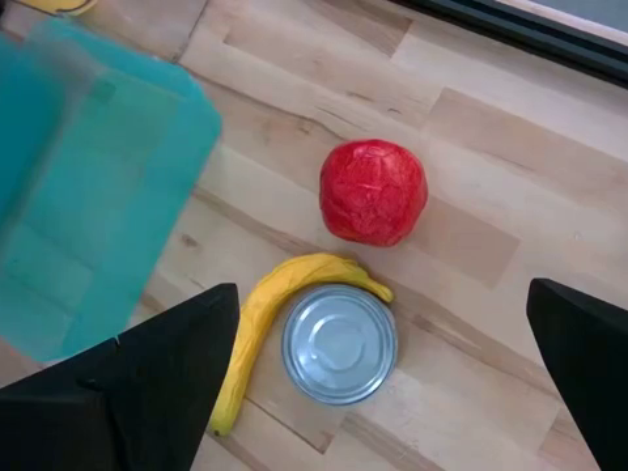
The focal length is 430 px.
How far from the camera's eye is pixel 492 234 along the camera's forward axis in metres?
0.316

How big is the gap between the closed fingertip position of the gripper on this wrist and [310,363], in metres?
0.220

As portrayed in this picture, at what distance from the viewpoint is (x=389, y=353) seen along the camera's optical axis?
299mm

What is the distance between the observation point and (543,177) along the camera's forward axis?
310 millimetres

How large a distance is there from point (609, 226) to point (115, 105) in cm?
46.4

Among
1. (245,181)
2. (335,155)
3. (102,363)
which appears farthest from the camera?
(245,181)

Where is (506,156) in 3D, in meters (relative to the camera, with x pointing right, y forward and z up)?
(0.153, 0.321, 0.063)

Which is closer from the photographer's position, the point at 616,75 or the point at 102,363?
the point at 102,363

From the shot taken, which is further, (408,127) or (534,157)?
(408,127)

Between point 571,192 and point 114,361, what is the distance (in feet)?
1.078

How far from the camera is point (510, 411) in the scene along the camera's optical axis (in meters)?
0.294

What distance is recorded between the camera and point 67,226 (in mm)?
444

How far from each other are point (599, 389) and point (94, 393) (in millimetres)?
87

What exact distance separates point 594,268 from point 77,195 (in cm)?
47.1

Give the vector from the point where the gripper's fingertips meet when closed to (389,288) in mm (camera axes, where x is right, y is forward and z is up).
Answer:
(40, 227, -24)

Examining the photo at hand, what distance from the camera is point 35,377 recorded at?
0.065 meters

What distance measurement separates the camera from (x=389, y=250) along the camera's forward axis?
13.37 inches

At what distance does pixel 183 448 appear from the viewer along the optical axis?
0.082m

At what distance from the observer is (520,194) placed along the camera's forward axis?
314 millimetres

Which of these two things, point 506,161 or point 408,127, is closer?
point 506,161

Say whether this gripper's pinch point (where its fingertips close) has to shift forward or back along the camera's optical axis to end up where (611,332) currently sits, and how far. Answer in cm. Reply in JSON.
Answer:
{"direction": "back", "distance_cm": 3.5}

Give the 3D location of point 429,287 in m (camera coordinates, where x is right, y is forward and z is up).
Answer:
(0.091, 0.325, -0.040)

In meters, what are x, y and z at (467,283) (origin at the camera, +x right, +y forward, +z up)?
(0.118, 0.317, -0.037)

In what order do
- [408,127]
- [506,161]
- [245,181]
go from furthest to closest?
[245,181]
[408,127]
[506,161]

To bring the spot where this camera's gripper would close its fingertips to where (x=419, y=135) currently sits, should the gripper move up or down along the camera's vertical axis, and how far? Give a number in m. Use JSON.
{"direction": "up", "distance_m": 0.101}

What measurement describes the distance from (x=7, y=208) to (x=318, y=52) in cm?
35.8

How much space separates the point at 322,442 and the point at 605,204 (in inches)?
11.07
